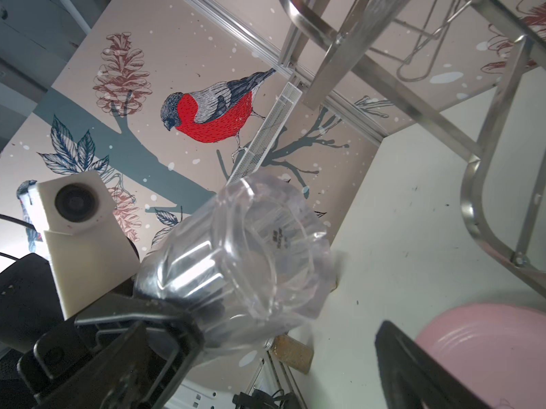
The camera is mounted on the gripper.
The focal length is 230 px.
Prompt: What planar nudge makes the fingers point straight at the pink plate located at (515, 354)? Reply in plain English.
Response: Needs 251 millimetres right and 141 millimetres down to point at the pink plate.

Prompt: would 36 millimetres of forward travel leave the gripper short of the pink plate
Yes or no?
Response: yes

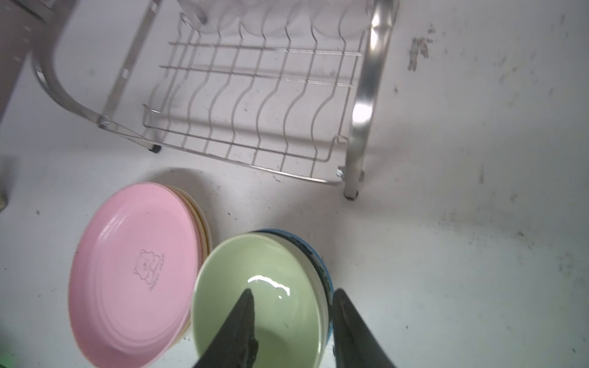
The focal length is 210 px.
Prompt: What planar nudge makes the fingers point straight at the steel dish rack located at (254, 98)? Reply in plain English.
Response: Needs 53 millimetres left and 52 millimetres up to point at the steel dish rack.

Prompt: would 300 millimetres of forward travel leave the gripper short of the pink plate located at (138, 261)
Yes or no?
Response: no

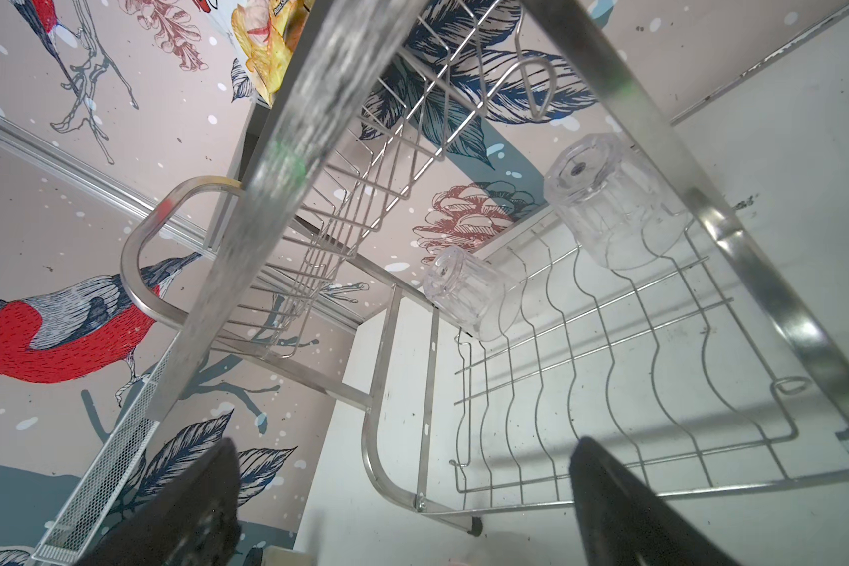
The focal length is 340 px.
Prompt: would 300 millimetres of forward travel leave the gripper short of the steel dish rack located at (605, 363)
Yes or no?
Response: no

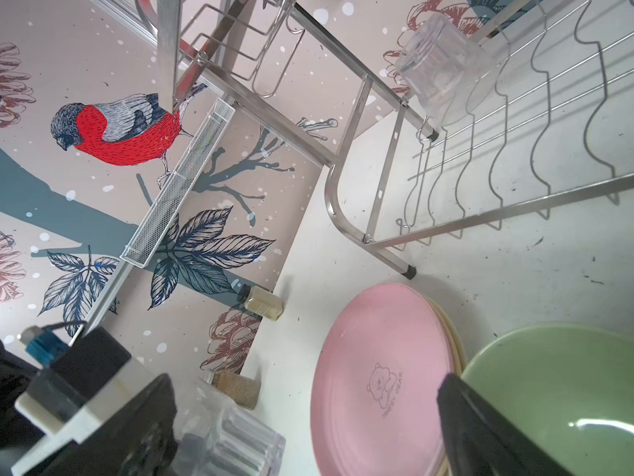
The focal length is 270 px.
Prompt: would 500 millimetres of forward travel leave the gripper short of the dish rack located at (566, 63)
Yes or no?
Response: no

